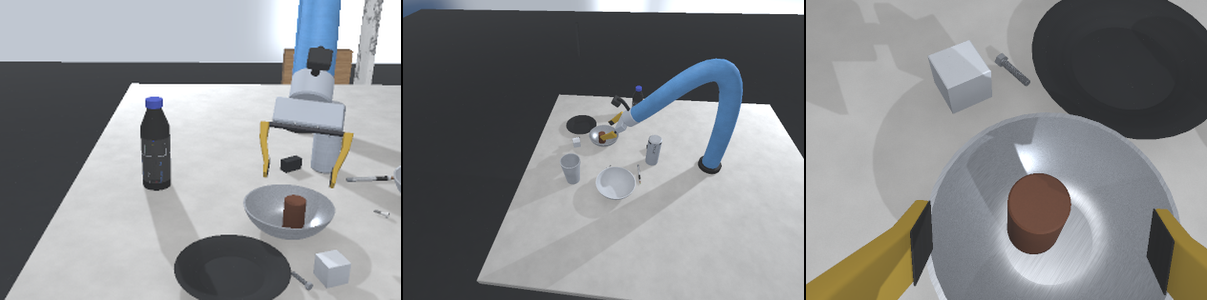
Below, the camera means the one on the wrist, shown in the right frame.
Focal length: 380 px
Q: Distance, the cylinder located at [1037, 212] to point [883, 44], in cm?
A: 20.2
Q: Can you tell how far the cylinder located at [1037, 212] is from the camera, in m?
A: 0.190
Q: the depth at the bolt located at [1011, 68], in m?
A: 0.290
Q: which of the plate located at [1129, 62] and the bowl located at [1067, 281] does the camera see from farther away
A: plate
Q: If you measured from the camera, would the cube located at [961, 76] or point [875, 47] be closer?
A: cube located at [961, 76]
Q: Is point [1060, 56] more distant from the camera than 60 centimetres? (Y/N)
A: N.
